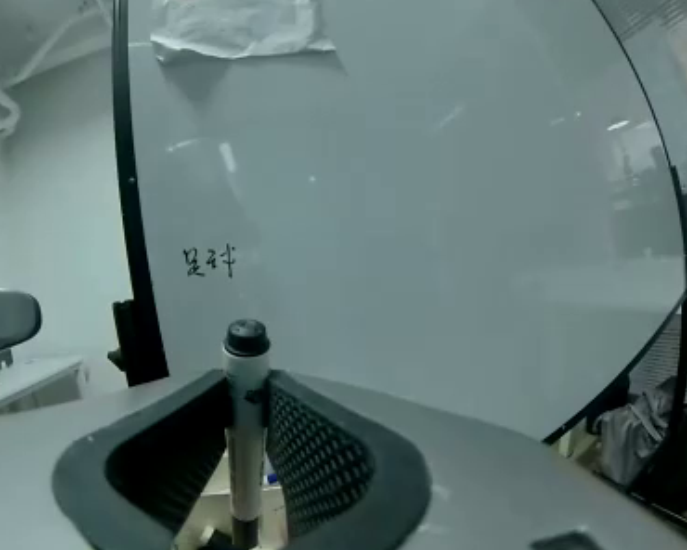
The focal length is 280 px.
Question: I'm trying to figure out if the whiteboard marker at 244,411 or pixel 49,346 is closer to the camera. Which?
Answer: The whiteboard marker at 244,411.

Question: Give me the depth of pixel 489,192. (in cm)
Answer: 33.3 cm.

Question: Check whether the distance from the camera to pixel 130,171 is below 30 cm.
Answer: Yes.

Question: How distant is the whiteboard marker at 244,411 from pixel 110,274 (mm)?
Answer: 2110 mm.

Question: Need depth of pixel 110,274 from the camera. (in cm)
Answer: 151.0 cm.

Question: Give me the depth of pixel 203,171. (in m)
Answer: 0.222 m.

